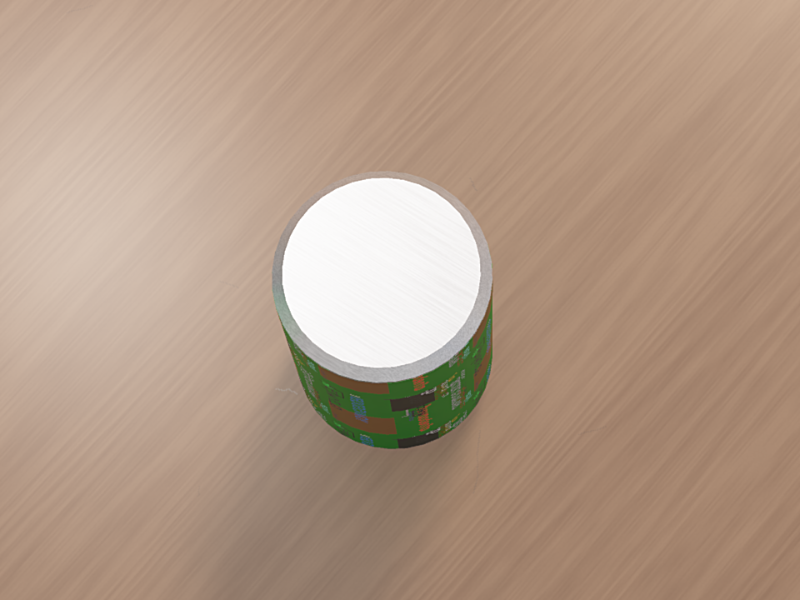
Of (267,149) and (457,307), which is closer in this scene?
(457,307)

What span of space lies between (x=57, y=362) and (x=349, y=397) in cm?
14.4

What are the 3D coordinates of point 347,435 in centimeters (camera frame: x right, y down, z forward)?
(-1.9, 5.1, 82.1)

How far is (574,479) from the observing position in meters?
0.822

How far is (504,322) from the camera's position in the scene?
0.840m

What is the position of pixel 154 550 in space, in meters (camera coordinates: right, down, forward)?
(-0.092, 0.093, 0.821)

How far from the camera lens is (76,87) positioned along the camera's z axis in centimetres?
87.4

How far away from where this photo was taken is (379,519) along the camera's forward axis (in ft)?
2.692

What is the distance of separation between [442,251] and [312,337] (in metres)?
0.052

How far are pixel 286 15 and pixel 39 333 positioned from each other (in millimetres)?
161

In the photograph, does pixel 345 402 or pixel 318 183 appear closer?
pixel 345 402

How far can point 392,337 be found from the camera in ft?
2.381

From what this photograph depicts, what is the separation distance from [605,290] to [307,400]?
0.122m

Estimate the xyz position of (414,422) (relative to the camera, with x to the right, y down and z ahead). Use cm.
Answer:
(0.5, 4.4, 78.7)

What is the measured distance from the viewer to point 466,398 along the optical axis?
797 millimetres

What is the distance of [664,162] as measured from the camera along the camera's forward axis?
2.807ft

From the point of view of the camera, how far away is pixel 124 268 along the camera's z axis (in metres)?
0.852

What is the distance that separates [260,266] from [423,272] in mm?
134

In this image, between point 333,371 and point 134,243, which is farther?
point 134,243

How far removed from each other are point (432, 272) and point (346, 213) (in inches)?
1.40

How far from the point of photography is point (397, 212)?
738 millimetres
